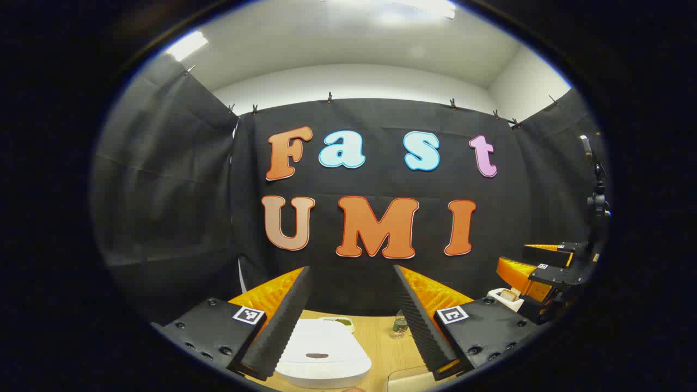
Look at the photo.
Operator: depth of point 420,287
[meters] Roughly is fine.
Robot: 0.10 m
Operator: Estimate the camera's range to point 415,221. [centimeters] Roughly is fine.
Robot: 73 cm
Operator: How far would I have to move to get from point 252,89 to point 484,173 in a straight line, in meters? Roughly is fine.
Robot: 1.87 m
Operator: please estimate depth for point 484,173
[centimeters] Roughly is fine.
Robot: 66 cm
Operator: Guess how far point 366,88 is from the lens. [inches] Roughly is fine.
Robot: 40 in
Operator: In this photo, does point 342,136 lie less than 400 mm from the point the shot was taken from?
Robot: no
